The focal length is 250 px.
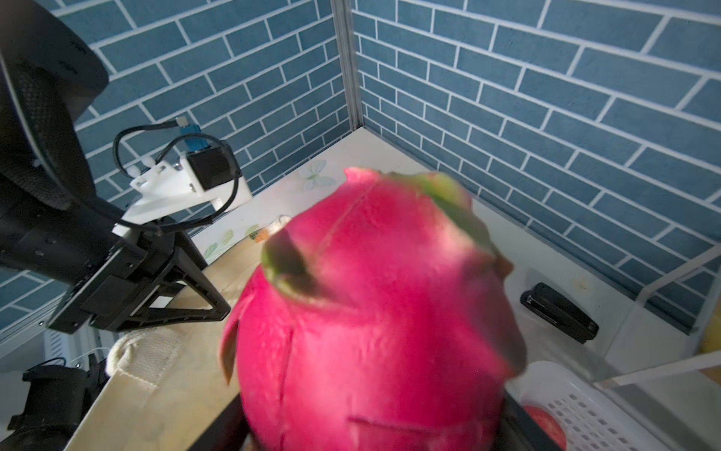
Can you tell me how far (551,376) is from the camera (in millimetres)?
303

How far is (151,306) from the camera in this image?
182 mm

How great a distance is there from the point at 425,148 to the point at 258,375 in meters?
0.691

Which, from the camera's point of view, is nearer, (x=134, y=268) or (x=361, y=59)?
(x=134, y=268)

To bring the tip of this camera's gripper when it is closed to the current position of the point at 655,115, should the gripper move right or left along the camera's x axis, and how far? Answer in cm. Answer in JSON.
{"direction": "right", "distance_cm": 36.6}

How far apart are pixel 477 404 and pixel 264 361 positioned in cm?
5.2

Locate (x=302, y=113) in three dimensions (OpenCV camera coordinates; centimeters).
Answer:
(-17.6, -31.1, 69.3)

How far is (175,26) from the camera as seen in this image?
43.7 cm

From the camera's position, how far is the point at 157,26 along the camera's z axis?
0.423 metres

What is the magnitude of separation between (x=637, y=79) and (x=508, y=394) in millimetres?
442

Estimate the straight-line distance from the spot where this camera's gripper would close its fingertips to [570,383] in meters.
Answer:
0.331

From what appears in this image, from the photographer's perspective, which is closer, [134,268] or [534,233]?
[134,268]

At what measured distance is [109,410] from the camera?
196 millimetres

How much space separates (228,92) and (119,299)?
0.519 metres

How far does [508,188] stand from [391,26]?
0.414 metres

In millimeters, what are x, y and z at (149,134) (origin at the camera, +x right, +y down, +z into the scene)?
(-419, -182, 490)

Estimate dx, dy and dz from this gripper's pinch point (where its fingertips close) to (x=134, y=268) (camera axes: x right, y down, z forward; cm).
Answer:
(-15.0, -3.0, 7.0)

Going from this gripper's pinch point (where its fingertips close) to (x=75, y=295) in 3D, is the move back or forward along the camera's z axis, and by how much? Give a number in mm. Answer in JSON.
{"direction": "forward", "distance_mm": 59}

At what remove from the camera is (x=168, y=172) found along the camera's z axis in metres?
0.189

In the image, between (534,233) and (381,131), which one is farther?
(381,131)

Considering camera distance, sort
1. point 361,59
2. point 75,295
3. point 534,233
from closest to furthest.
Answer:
point 75,295 → point 534,233 → point 361,59

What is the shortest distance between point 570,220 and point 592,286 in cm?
11.7

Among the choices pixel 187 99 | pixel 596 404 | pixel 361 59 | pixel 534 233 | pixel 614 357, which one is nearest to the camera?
pixel 596 404

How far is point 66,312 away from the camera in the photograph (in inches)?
5.90

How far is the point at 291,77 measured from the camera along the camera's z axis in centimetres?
62.1

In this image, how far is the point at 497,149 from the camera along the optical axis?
20.38 inches

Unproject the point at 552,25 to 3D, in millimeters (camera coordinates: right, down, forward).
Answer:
(255, -271, 348)
